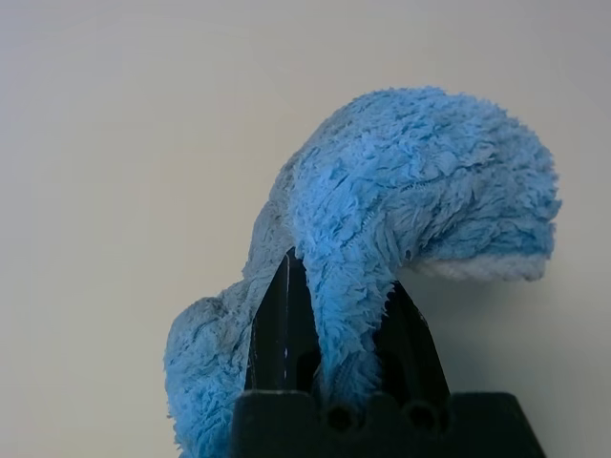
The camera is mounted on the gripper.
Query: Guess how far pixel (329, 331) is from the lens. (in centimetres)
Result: 8.2 cm.
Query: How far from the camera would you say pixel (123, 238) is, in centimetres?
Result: 23.5 cm.
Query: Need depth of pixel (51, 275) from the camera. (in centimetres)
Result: 22.9 cm.
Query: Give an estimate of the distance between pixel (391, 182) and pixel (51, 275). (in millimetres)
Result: 227 mm.
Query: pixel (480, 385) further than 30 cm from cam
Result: No.
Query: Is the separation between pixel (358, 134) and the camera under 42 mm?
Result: No.
